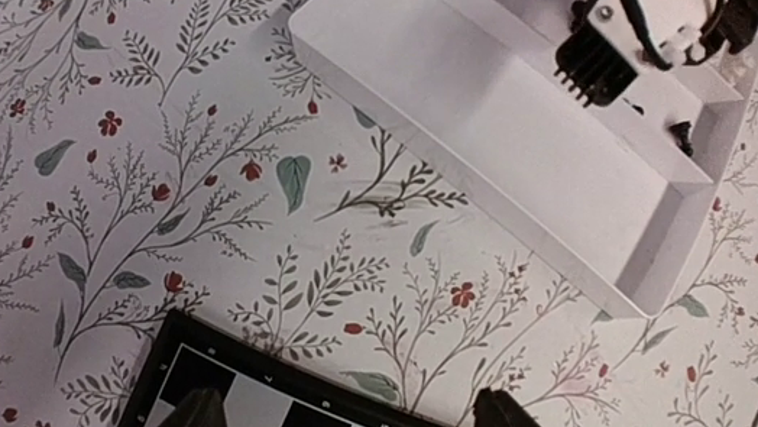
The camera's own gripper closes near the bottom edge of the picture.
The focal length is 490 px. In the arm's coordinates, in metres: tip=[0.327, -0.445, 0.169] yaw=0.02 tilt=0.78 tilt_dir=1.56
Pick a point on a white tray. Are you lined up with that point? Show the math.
White tray: at (436, 34)
Going straight down, the gripper lands at: (341, 366)
Error right in the image ≈ 0.060 m
Error up in the image ≈ 0.201 m
Image right, in the arm's axes = (cos(yaw), sin(yaw)) = (cos(0.02), sin(0.02)) = (1.000, 0.020)
Image up, in the arm's axes = (-sin(yaw), cos(yaw)) = (-0.020, 1.000)
Move = error right · image right + error up · image up = 0.060 · (1.000, 0.020) + 0.201 · (-0.020, 1.000) = (0.056, 0.202) m
Target = tip + move = (0.327, -0.445) + (0.056, 0.202) = (0.383, -0.243) m
Length of the move = √(0.056² + 0.202²) = 0.210 m
Lined up (within 0.02 m)? 0.210 ≥ 0.02, so no
